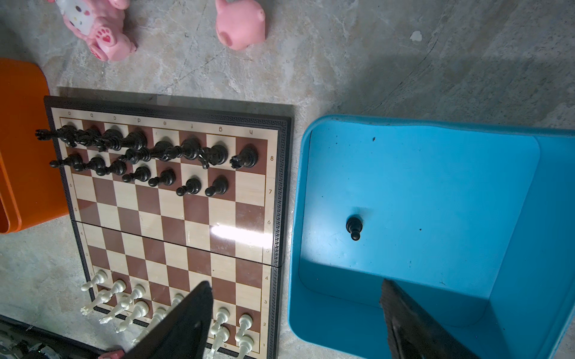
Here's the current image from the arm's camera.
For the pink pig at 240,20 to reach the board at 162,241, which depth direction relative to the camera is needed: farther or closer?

farther

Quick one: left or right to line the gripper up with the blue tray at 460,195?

right

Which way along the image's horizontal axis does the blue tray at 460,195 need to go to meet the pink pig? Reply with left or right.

left

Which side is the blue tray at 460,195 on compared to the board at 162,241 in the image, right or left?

right

